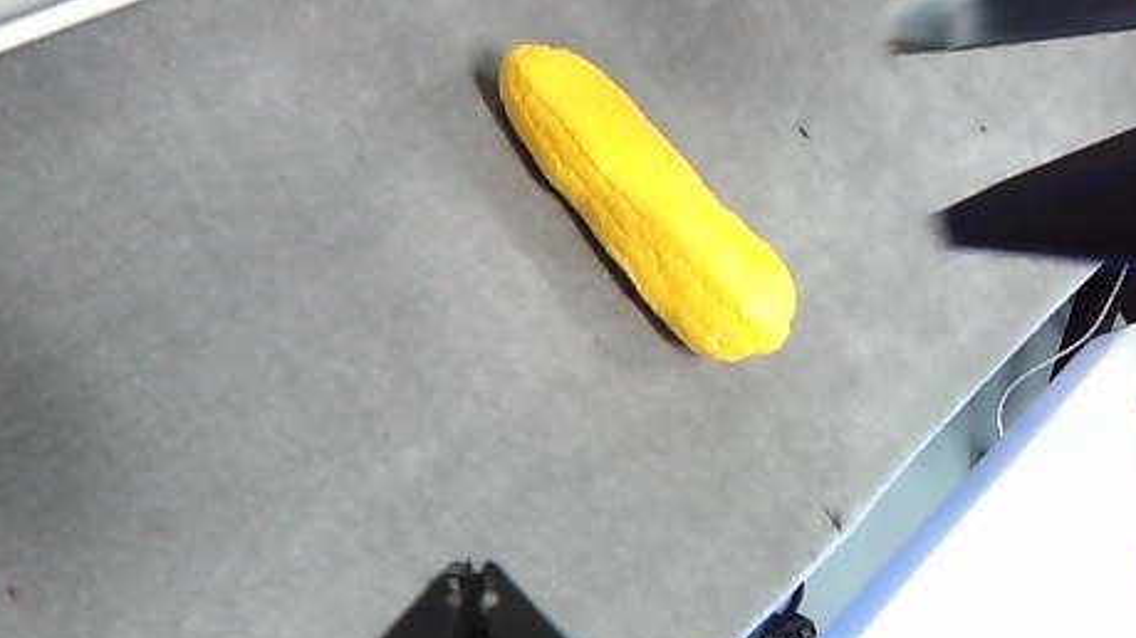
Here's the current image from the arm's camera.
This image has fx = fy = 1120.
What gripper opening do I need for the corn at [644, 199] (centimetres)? Approx. 4.2 cm
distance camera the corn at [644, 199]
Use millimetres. Approx. 375 mm
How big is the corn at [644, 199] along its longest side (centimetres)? Approx. 13.8 cm
